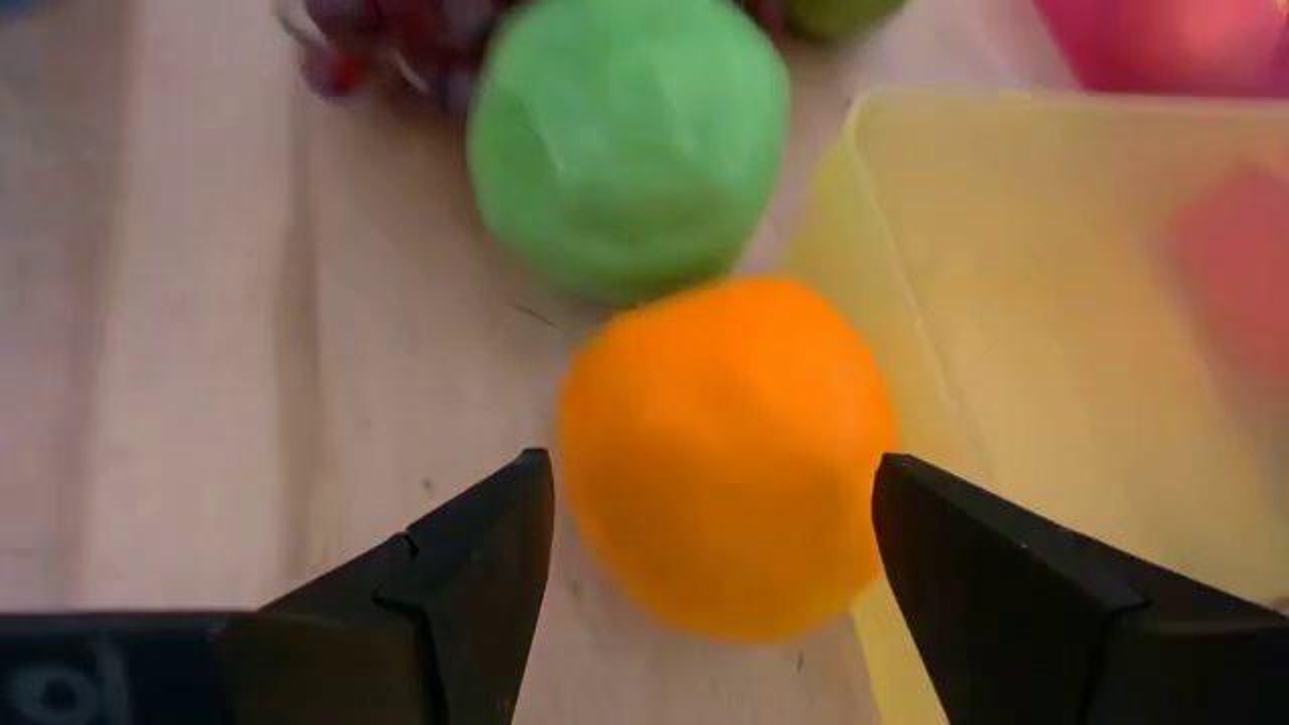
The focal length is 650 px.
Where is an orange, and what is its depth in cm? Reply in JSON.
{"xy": [728, 454], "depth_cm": 10.8}
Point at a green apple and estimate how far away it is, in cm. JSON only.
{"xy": [629, 131], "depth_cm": 12.9}
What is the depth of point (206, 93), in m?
0.190
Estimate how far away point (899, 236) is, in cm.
20.9
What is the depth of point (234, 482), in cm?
15.1
